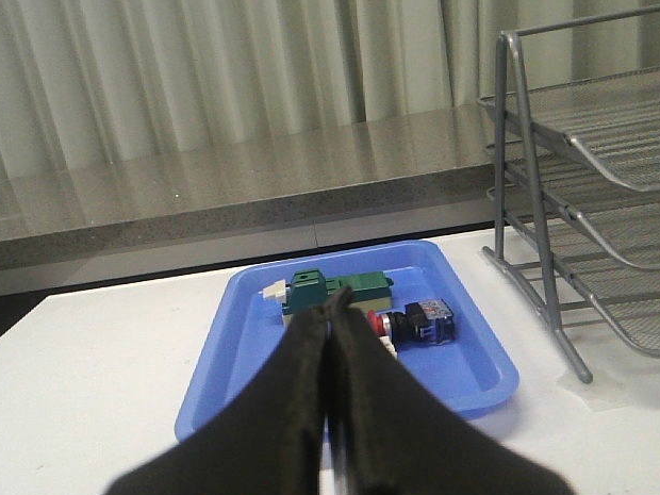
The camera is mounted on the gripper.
Q1. Estimate the real-world distance between the surface at <483, 279> and the surface at <471, 472>. In centimetres, please.
A1. ~56.4cm

Q2. Estimate the real-world distance between the surface at <122, 109> and the surface at <141, 224>. In centimetres, please.
A2. ~62.1cm

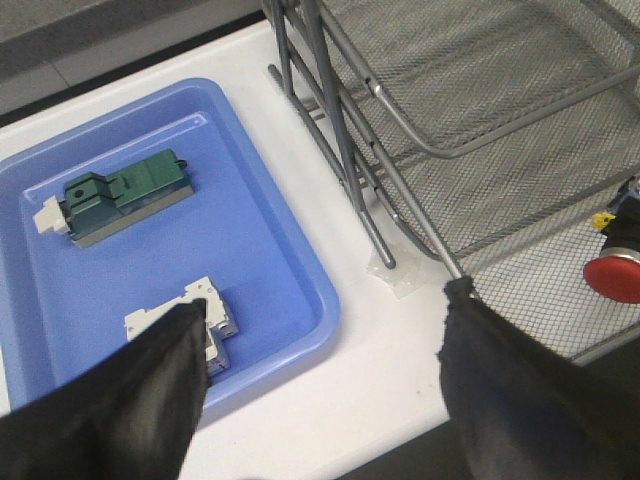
Q3. Estimate the real-world distance between the surface at <79, 204> and the surface at <234, 432>. In centimetres, please.
A3. ~23.8cm

Q4. Estimate the real-world distance between the surface at <321, 284> and the surface at <169, 347>. In centimetres, please.
A4. ~30.4cm

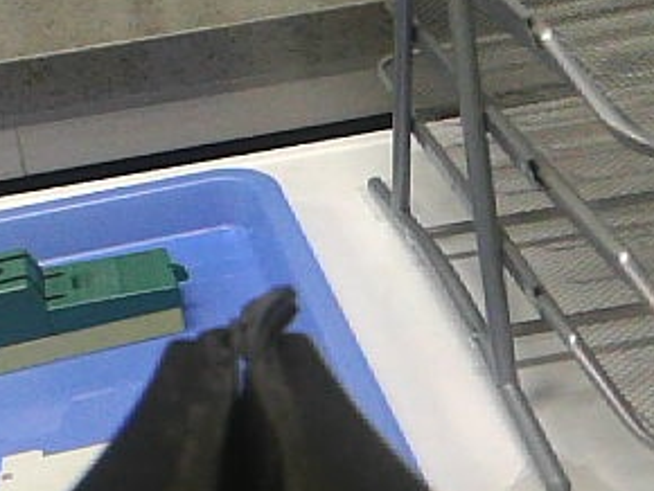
Q5. Estimate the real-world distance between the surface at <341, 39> and the surface at <316, 397>. In centimetres, please.
A5. ~64.0cm

Q6. Estimate the real-world distance between the surface at <607, 361> and the surface at <149, 327>. In centimetres, please.
A6. ~22.1cm

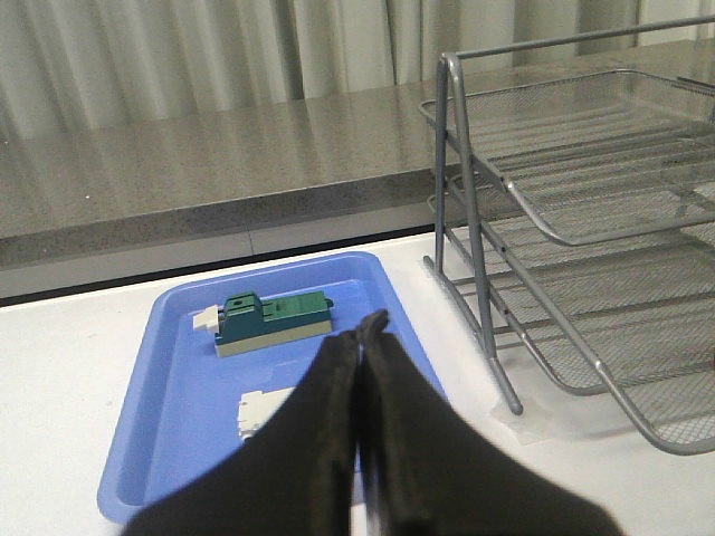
Q7. Estimate the real-world distance between the surface at <355, 429> and the surface at <693, 325>. In centimetres, please.
A7. ~50.1cm

Q8. Estimate the real-world distance between the surface at <413, 402> and the surface at <341, 24>. In centimetres, please.
A8. ~118.1cm

